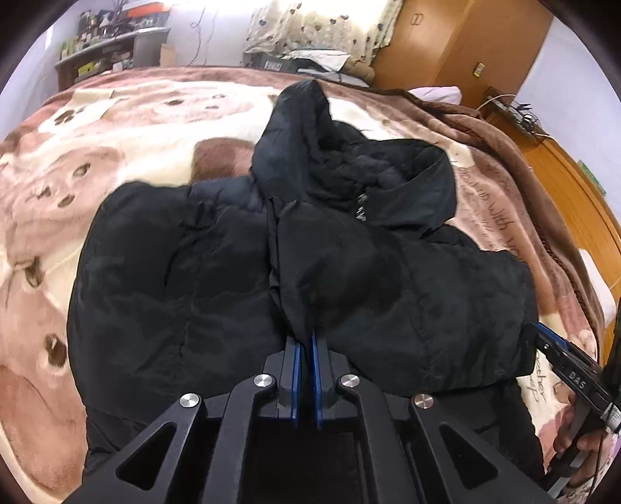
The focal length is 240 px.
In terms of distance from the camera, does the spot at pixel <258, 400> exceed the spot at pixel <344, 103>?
no
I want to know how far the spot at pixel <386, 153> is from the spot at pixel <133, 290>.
35.4 centimeters
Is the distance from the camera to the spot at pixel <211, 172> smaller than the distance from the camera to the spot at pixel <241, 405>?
no
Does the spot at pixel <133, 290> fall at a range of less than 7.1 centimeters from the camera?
no
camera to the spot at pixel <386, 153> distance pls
31.7 centimeters
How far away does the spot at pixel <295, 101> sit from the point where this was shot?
25.1 centimeters
